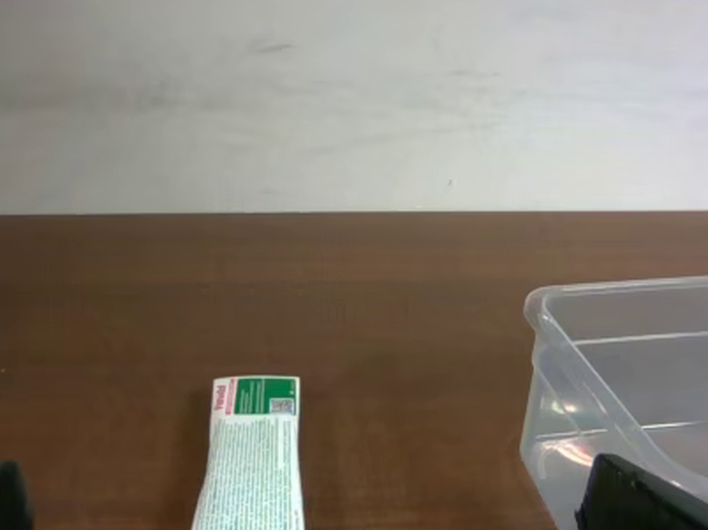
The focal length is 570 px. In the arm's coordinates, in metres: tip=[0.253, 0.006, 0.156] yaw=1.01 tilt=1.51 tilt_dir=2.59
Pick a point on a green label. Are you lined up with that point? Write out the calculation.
Green label: pixel (265, 393)
Where the gripper would land if lowered straight down: below the picture
Error right in the picture ~ -0.026 m
Error up in the picture ~ 0.183 m
Picture right, in the arm's axes = (cos(yaw), sin(yaw)) = (cos(1.01), sin(1.01)) = (0.532, 0.847)
Picture up, in the arm's axes = (-sin(yaw), cos(yaw)) = (-0.847, 0.532)
Move = error right * picture right + error up * picture up = -0.026 * (0.532, 0.847) + 0.183 * (-0.847, 0.532) = (-0.169, 0.075) m
Goal = tip + move = (0.253, 0.006) + (-0.169, 0.075) = (0.084, 0.081) m
Distance to move = sqrt((-0.169)**2 + 0.075**2) = 0.185 m
Lined up (within 0.02 m)? 0.185 >= 0.02, so no
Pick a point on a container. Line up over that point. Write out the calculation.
Container: pixel (703, 374)
Where the gripper would land if lowered straight down: below the picture
Error right in the picture ~ 0.223 m
Error up in the picture ~ 0.191 m
Picture right, in the arm's axes = (cos(yaw), sin(yaw)) = (cos(1.01), sin(1.01)) = (0.532, 0.847)
Picture up, in the arm's axes = (-sin(yaw), cos(yaw)) = (-0.847, 0.532)
Move = error right * picture right + error up * picture up = 0.223 * (0.532, 0.847) + 0.191 * (-0.847, 0.532) = (-0.043, 0.290) m
Goal = tip + move = (0.253, 0.006) + (-0.043, 0.290) = (0.210, 0.296) m
Distance to move = sqrt((-0.043)**2 + 0.290**2) = 0.293 m
Lined up before the move (within 0.02 m)? 0.293 >= 0.02, so no
